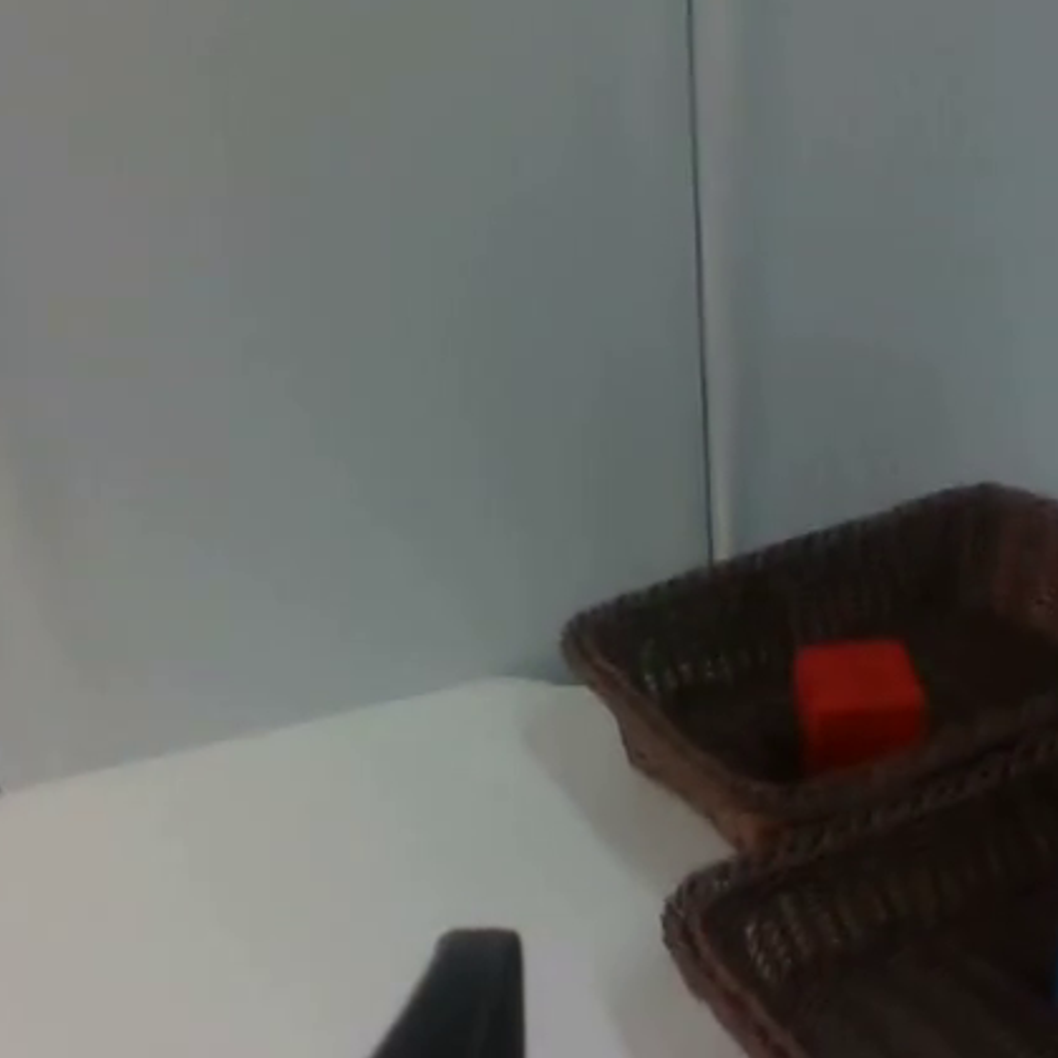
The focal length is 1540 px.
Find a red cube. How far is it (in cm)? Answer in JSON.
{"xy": [857, 691], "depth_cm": 69.3}
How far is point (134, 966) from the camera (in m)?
0.681
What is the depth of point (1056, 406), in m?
0.879
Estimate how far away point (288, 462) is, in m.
0.755
